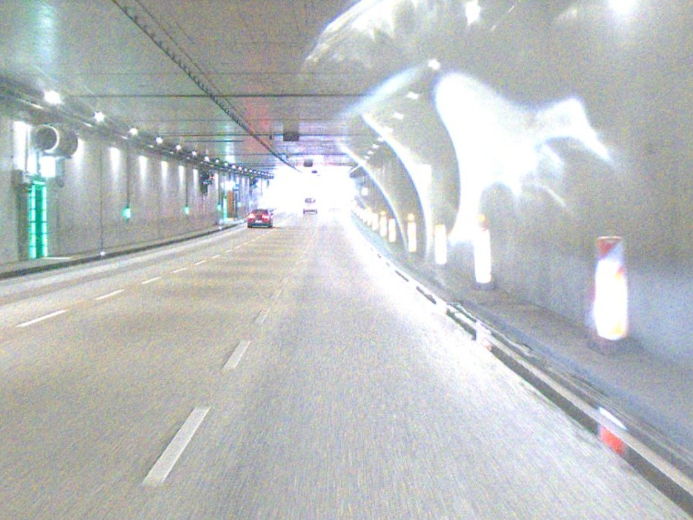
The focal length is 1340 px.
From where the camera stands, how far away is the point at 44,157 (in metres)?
42.0

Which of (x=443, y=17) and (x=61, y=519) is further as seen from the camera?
(x=443, y=17)

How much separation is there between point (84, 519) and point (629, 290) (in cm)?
955

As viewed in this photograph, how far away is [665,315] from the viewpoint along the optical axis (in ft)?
44.4

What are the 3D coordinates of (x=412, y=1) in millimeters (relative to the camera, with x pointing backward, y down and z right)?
(-23236, -4304, 1153)

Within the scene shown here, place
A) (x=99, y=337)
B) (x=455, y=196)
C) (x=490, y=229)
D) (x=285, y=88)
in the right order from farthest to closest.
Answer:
(x=285, y=88) → (x=455, y=196) → (x=490, y=229) → (x=99, y=337)

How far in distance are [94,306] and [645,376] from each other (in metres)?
12.3

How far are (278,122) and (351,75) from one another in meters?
18.7

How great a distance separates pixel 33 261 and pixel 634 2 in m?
25.3

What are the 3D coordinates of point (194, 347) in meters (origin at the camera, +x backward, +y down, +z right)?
(-15.89, 0.98, -1.80)

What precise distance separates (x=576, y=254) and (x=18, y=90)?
2334 centimetres

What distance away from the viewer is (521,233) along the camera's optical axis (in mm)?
23960

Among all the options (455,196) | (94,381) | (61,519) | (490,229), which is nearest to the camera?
(61,519)

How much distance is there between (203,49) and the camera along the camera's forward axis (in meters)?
30.1

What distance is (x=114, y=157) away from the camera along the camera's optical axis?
2218 inches

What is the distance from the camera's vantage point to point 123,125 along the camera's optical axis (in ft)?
187

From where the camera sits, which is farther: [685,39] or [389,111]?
[389,111]

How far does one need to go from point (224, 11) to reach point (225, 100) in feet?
63.1

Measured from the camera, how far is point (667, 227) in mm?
13585

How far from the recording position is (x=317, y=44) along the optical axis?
29141 mm

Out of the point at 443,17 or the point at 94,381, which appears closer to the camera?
the point at 94,381

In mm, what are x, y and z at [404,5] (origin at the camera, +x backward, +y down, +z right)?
(-23639, -4314, 1027)

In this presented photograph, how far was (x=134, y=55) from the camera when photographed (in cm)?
3149
